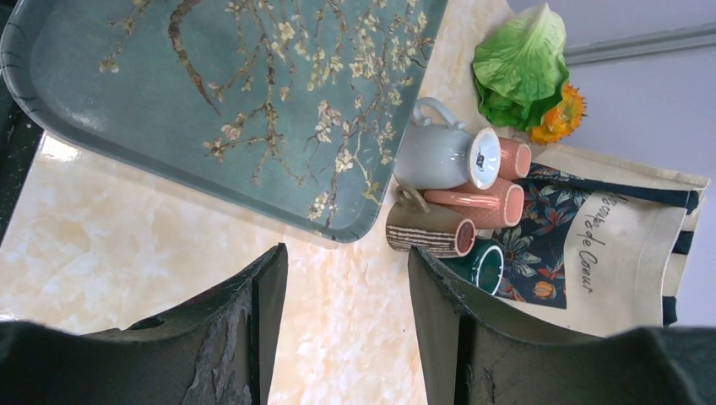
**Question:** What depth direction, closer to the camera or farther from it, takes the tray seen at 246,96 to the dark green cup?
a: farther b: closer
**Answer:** a

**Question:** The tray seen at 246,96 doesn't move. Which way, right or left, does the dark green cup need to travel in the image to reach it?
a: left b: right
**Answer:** a

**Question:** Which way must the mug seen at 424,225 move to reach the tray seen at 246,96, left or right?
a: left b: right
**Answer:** a

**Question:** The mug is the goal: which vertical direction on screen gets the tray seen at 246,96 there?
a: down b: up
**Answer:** a

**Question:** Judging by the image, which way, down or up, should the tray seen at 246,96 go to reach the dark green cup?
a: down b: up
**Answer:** a

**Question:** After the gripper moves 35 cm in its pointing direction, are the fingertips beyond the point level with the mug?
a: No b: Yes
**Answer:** b

